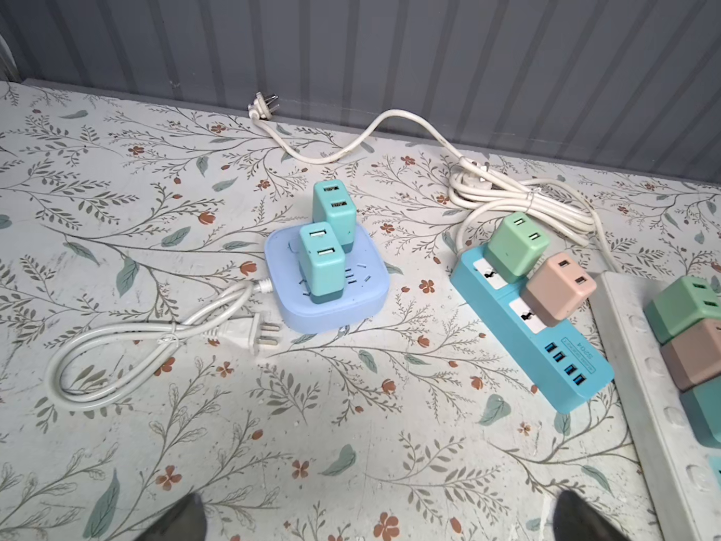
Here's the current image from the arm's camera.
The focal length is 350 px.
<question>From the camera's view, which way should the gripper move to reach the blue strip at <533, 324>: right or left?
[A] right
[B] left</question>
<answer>A</answer>
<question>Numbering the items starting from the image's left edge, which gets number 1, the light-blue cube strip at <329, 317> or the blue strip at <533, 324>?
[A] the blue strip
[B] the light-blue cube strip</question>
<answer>B</answer>
